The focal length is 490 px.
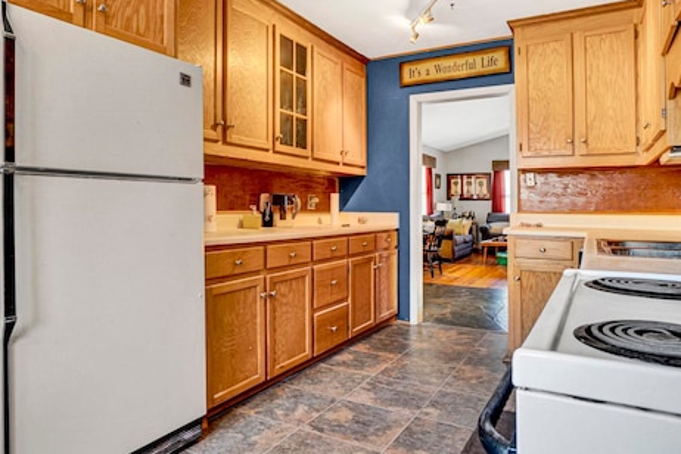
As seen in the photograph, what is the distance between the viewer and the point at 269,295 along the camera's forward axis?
264 centimetres

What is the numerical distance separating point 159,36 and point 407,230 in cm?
267

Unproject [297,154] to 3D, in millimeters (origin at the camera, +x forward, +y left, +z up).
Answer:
(3359, 305, 511)

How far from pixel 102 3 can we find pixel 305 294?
6.14 ft

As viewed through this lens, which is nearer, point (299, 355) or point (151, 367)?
point (151, 367)

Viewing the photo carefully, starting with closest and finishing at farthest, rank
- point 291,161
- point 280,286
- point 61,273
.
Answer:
point 61,273, point 280,286, point 291,161

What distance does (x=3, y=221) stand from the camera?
140 cm

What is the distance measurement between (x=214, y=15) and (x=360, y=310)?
2.21 metres

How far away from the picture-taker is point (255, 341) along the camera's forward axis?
2553mm

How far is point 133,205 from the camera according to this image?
5.80 feet

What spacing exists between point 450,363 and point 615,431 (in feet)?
8.79

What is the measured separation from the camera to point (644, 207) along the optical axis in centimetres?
343

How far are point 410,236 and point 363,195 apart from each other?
1.84 ft

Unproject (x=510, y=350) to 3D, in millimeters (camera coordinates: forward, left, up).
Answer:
(3311, -1134, -817)

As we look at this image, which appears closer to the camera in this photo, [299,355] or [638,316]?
[638,316]

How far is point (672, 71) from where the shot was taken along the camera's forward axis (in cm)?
161

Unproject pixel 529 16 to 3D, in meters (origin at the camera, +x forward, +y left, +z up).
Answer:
(3.32, -1.31, 1.45)

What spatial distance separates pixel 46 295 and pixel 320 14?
253 centimetres

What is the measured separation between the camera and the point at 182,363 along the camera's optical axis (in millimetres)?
1994

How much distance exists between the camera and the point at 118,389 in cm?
174

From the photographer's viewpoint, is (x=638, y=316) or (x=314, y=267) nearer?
(x=638, y=316)

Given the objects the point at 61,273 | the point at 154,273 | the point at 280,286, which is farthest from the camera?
the point at 280,286

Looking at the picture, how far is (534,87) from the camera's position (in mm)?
3440
